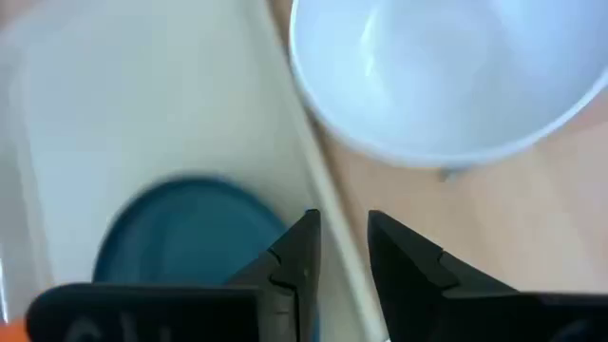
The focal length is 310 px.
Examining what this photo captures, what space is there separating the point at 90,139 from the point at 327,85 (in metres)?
0.26

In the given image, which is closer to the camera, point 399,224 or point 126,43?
point 399,224

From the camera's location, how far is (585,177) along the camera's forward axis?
178 mm

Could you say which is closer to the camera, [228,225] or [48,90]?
[228,225]

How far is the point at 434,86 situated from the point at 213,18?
197mm

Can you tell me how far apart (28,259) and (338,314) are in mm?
322

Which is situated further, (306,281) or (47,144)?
(47,144)

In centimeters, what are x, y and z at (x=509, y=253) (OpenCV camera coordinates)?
(12.4, 4.8, 18.6)

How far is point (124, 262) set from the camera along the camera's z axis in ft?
0.84

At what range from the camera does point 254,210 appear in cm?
22.8

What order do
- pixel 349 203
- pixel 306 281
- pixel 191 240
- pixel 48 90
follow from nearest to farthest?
pixel 306 281 → pixel 349 203 → pixel 191 240 → pixel 48 90

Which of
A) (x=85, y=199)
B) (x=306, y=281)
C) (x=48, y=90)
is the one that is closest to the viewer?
(x=306, y=281)

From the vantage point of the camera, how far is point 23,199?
0.32 meters

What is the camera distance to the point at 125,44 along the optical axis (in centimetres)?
29.9

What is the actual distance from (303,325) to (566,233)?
0.611 ft

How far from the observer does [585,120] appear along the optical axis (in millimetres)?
180

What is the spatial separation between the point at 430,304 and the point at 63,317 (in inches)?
2.34

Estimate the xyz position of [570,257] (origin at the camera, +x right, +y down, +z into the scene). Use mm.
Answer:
(154, 48, 177)

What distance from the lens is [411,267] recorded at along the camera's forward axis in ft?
0.23

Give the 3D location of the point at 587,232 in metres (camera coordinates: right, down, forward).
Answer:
(0.162, 0.033, 0.175)

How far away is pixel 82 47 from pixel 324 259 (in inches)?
12.97

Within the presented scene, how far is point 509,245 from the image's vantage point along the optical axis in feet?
0.61

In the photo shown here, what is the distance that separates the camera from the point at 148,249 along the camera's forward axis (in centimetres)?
25.4
